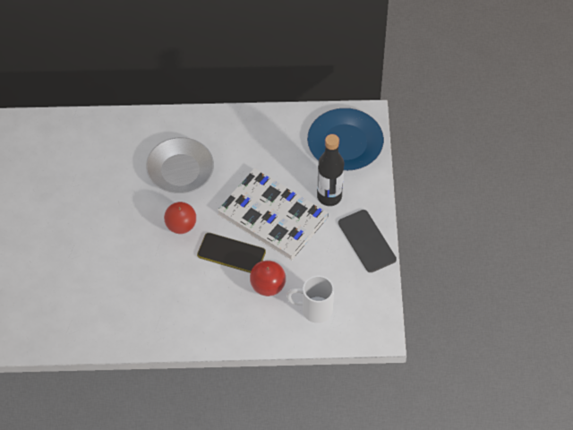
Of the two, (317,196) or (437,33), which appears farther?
(437,33)

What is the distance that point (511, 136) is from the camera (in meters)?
5.742

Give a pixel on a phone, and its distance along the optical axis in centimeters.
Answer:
(367,241), 456.6 centimeters

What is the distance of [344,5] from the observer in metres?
4.829

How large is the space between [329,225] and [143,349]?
0.538m

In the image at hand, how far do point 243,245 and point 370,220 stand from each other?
0.302 meters

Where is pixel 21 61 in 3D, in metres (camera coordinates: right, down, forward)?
(-0.672, -0.389, 4.975)

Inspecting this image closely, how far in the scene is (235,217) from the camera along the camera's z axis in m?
4.583

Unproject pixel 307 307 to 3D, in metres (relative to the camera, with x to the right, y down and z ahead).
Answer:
(0.047, 0.208, 4.418)

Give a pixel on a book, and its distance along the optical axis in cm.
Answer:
(273,214), 458.8 cm

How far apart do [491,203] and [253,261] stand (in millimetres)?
1273

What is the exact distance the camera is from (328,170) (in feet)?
14.785

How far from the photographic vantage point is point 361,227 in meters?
4.586

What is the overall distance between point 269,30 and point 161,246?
2.224 ft

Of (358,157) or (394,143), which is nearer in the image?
(358,157)

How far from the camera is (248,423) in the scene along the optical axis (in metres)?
5.233

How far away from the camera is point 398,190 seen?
5637 millimetres

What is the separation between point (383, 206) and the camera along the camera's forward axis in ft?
15.185

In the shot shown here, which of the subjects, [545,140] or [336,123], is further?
[545,140]
